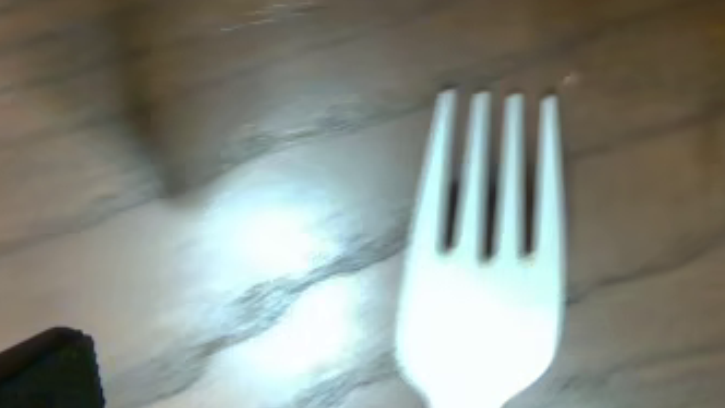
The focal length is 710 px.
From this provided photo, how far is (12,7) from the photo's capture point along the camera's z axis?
0.350ft

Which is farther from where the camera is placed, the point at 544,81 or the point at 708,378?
the point at 708,378

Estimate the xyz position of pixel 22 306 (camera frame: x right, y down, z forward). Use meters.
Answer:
(-0.059, 0.018, 0.132)

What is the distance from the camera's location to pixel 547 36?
0.102 meters

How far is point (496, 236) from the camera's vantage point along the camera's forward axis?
0.386 ft

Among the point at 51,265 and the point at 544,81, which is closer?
the point at 544,81

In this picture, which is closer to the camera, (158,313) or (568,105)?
(568,105)

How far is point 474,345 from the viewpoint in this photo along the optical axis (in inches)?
5.00

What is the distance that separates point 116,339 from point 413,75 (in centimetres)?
7.3

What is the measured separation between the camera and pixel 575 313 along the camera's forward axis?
4.88 inches

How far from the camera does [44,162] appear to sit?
0.118 metres

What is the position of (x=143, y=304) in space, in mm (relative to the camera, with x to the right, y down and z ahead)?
(-38, 17, 130)

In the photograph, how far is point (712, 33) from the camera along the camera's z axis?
0.327 feet

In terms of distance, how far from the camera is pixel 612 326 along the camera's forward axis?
12.5 cm

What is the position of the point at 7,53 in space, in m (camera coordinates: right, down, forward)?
(-0.053, -0.023, 0.110)

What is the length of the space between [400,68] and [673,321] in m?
0.067

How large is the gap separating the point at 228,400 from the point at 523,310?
0.189ft

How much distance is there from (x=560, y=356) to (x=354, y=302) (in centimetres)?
3.8

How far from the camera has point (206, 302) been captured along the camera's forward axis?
0.129 meters

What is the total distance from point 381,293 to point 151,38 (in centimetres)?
5.6
